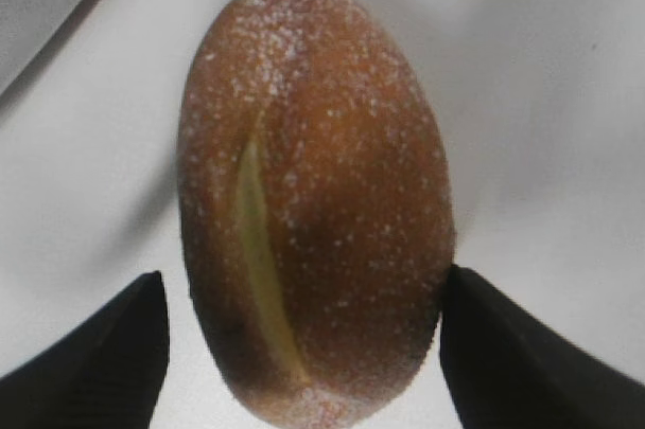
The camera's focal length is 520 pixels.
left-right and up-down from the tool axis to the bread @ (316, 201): right: 0.1 inches; up: 1.2 inches
